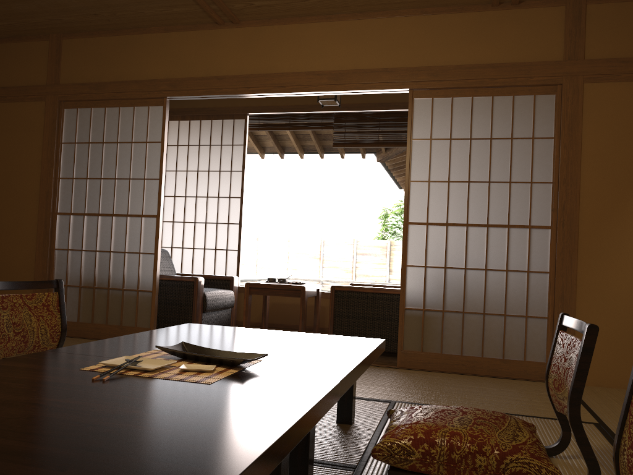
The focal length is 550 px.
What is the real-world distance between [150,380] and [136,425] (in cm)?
40

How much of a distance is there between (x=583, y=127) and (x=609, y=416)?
72.1 inches

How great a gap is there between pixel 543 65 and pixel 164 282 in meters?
3.32

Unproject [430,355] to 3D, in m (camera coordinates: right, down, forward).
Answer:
(0.78, 0.73, 3.74)

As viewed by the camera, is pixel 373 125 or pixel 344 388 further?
pixel 373 125

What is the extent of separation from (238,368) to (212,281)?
3759 millimetres

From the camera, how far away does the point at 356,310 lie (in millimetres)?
4211

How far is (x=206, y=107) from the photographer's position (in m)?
6.06

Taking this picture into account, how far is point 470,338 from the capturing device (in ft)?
22.1

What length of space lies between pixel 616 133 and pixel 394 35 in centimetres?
161

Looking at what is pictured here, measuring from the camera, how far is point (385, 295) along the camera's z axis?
4.16 m

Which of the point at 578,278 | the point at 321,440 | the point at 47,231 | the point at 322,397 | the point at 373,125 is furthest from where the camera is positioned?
the point at 373,125

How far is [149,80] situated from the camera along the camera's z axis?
171 inches

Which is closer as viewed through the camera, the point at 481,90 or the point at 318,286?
the point at 481,90

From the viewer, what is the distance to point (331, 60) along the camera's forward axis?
3.98 metres

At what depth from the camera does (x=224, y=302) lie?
16.4 ft

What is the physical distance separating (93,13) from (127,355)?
11.0 feet

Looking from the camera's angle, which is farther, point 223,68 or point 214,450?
point 223,68

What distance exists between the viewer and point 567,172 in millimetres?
3541

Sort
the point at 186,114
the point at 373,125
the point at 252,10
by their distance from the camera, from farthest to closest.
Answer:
1. the point at 186,114
2. the point at 373,125
3. the point at 252,10

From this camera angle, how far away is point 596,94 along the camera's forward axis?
3522mm

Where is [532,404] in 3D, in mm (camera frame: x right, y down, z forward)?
(1140, 825, 2893)

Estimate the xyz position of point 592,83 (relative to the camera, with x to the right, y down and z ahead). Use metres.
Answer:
(1.78, -1.06, 3.53)
